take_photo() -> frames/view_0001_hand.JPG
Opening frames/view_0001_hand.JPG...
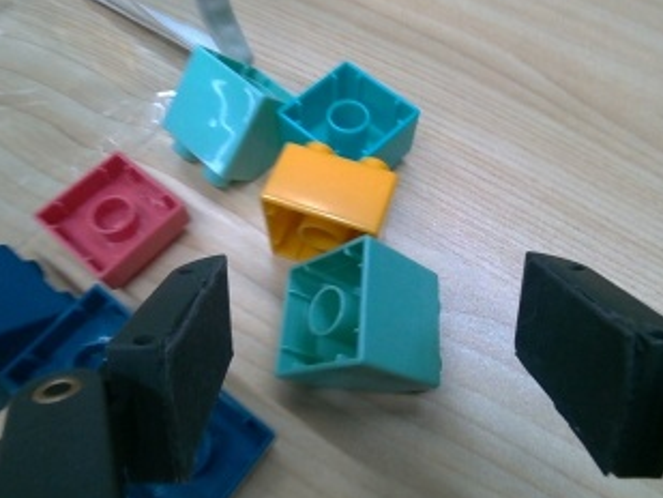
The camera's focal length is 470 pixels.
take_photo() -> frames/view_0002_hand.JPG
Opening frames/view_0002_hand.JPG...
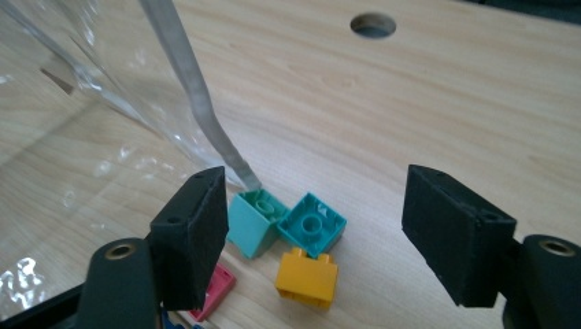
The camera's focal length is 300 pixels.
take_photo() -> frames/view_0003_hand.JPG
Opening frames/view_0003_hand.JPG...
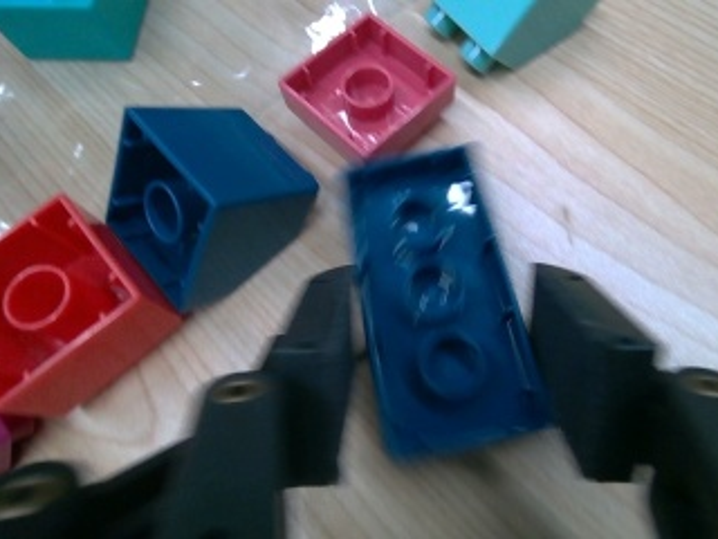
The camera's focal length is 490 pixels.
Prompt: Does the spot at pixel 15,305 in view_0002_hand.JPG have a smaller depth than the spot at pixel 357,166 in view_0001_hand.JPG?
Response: No.

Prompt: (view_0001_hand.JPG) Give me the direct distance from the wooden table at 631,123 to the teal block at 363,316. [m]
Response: 0.138

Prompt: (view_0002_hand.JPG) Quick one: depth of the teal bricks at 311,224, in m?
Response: 0.191

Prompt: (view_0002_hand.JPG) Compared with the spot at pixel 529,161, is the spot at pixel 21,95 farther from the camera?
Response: Yes.

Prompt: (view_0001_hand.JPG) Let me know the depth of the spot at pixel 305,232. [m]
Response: 0.127

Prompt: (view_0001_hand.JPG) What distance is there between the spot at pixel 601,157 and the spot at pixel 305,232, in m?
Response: 0.112

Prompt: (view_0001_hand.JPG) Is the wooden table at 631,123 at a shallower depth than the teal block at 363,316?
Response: No.

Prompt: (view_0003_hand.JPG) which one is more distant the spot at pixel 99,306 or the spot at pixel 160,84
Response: spot at pixel 160,84

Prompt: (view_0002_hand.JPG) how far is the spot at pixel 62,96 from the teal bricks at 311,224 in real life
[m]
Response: 0.283

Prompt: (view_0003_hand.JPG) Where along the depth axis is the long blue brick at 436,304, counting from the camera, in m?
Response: 0.104

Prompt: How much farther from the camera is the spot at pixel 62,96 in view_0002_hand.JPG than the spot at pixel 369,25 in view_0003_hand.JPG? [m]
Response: 0.170

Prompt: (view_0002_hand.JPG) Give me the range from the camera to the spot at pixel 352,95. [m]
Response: 0.269

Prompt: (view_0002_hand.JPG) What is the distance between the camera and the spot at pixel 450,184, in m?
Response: 0.086

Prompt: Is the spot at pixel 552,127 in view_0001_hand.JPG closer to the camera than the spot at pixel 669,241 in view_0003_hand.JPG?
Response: No.

